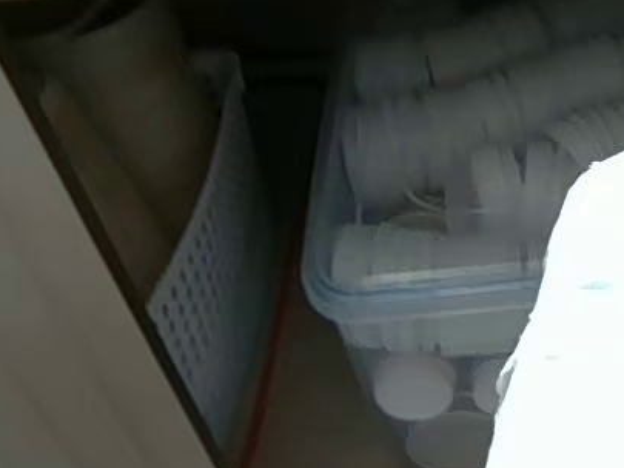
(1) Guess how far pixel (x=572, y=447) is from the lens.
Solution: The range from the camera to pixel (x=572, y=447) is 7.7cm.
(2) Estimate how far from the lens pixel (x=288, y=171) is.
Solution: Pixel (x=288, y=171) lies at roughly 103.2cm from the camera.
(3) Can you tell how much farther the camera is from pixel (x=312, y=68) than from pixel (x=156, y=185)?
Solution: Pixel (x=312, y=68) is more remote from the camera than pixel (x=156, y=185) by 31.7cm.
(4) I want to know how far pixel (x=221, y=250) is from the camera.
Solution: Along the camera's viewing axis, pixel (x=221, y=250) is 80.1cm out.
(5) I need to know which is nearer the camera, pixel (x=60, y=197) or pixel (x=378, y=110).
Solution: Pixel (x=60, y=197) and pixel (x=378, y=110) differ in depth, and the closer of them is pixel (x=60, y=197).
